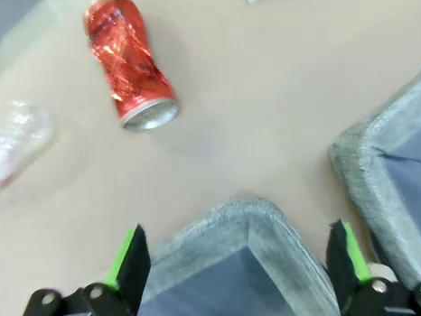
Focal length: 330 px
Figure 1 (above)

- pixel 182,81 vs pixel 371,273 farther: pixel 182,81
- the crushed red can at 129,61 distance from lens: 0.265 m
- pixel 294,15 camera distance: 0.283 m
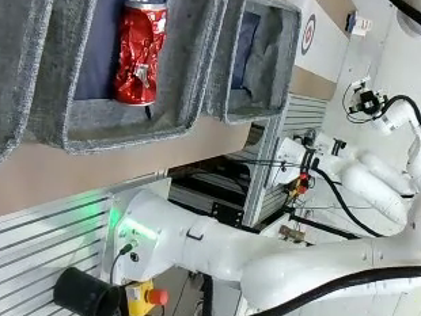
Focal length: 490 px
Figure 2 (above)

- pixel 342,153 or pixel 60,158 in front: pixel 60,158
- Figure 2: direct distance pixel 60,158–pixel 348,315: 3.630 m
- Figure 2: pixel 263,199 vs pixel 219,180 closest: pixel 263,199
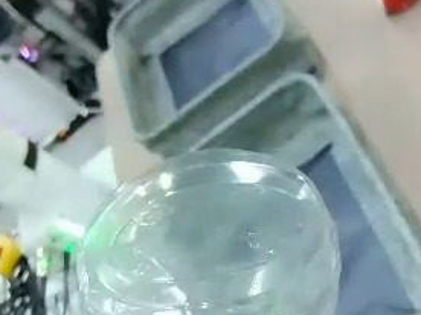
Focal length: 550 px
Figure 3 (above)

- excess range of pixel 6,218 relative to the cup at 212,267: 2.583 m
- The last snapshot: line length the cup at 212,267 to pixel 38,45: 2.642 m
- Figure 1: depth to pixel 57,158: 0.321 m
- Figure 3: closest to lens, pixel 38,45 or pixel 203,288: pixel 203,288
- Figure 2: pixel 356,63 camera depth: 3.490 m
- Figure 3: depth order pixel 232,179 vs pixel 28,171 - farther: pixel 28,171
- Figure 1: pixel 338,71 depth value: 0.273 m
